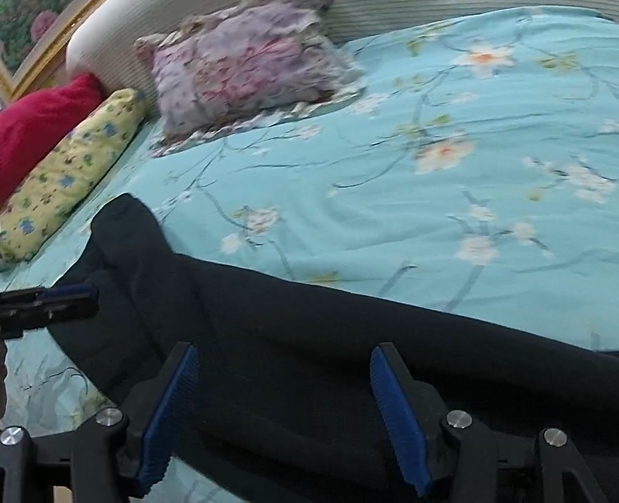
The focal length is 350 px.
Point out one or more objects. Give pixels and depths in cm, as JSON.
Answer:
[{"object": "floral bedspread", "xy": [516, 167], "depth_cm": 25.1}, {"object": "bed", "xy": [545, 156], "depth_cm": 24.5}]

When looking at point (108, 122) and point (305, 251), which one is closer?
point (305, 251)

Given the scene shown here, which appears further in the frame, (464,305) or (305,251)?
(305,251)

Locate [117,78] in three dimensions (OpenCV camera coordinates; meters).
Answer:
(-0.459, -0.428, 0.690)

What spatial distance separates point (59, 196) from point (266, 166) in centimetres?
49.3

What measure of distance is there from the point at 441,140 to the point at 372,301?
21.5 centimetres

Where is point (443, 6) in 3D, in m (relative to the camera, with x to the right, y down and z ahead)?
(0.231, -0.406, 0.451)

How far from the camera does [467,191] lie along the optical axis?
25.5 cm

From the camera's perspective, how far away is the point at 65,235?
55.3 cm

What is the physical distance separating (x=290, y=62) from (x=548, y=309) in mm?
492

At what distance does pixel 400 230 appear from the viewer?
0.254m

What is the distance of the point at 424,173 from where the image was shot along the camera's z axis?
29.5 cm

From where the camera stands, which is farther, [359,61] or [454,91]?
[359,61]

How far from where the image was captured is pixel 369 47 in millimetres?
511

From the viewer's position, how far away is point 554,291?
16.3cm

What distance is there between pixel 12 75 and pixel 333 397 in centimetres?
172.7

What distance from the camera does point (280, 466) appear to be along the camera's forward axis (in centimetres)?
15.3

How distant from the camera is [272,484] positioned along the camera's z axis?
0.150 meters
